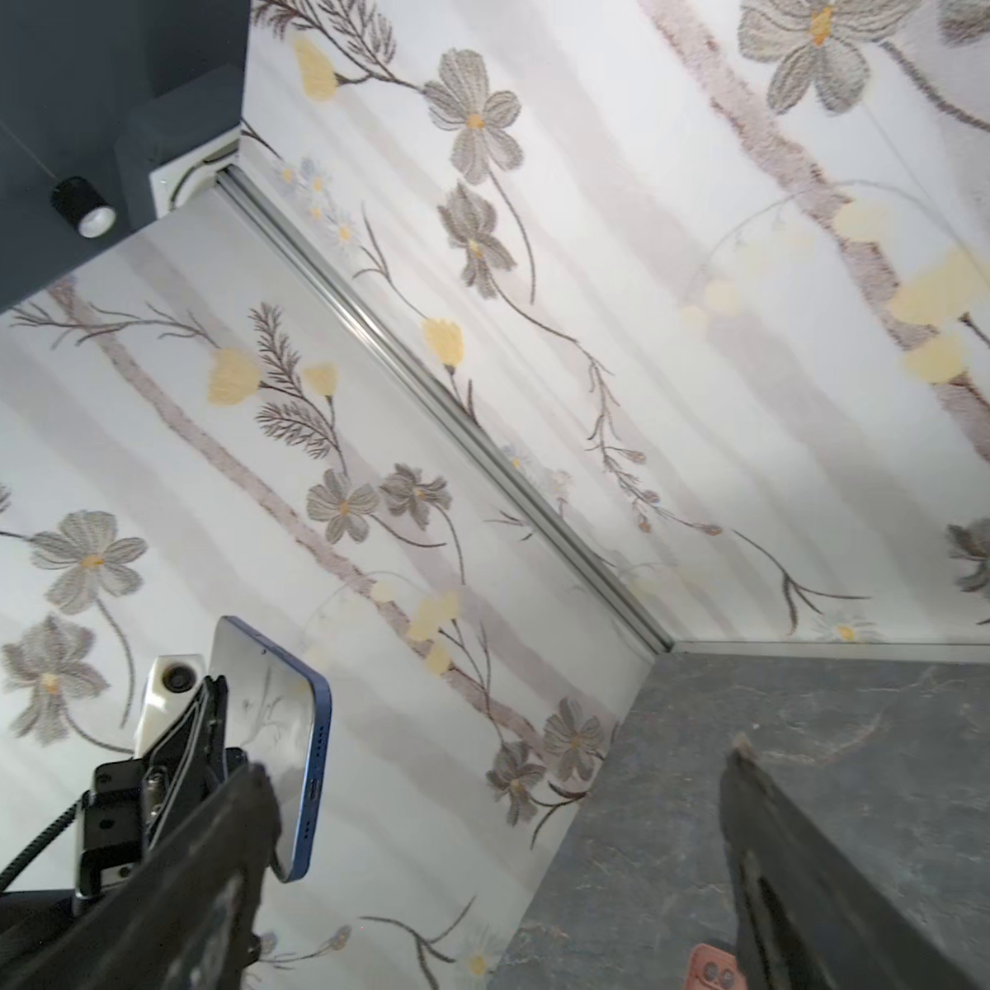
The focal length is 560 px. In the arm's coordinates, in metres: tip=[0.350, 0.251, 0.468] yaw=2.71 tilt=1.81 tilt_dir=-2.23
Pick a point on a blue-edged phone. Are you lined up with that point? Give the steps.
Blue-edged phone: pixel (281, 703)
Where the gripper would land if lowered vertically: below the image
Gap right in the image ~ -0.106 m
Gap up in the image ~ 0.139 m
Image right, in the arm's axes = (cos(yaw), sin(yaw)) = (cos(2.71), sin(2.71)) = (-0.908, 0.418)
Image up, in the arm's axes = (-sin(yaw), cos(yaw)) = (-0.418, -0.908)
Move = gap right * image right + gap up * image up = -0.106 * (-0.908, 0.418) + 0.139 * (-0.418, -0.908) = (0.038, -0.171) m
Goal = tip + move = (0.350, 0.251) + (0.038, -0.171) = (0.388, 0.080) m
Distance to move = sqrt(0.038**2 + (-0.171)**2) = 0.175 m
Lined up (within 0.02 m)? 0.175 >= 0.02, so no
